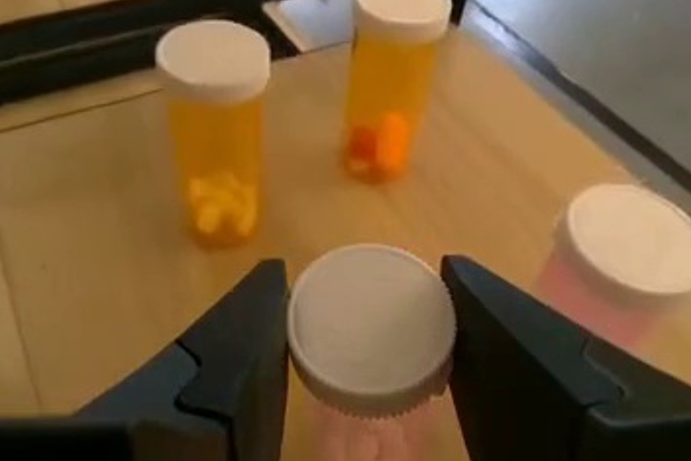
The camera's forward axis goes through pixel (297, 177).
Give the position of the yellow bottle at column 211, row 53 in the camera frame (x right, y up, z backward), in cm. -> -2.3, 2.9, -15.1
